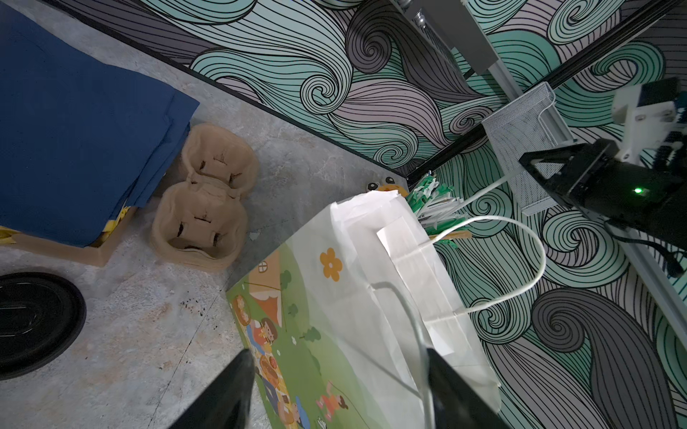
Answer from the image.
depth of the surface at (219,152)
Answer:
In camera coordinates, the surface at (219,152) has a depth of 41 cm.
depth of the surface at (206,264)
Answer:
In camera coordinates, the surface at (206,264) has a depth of 30 cm.
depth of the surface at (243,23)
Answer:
In camera coordinates, the surface at (243,23) has a depth of 47 cm.
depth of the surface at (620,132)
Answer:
In camera coordinates, the surface at (620,132) has a depth of 54 cm.
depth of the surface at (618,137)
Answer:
In camera coordinates, the surface at (618,137) has a depth of 54 cm.
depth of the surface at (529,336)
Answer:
In camera coordinates, the surface at (529,336) has a depth of 60 cm.
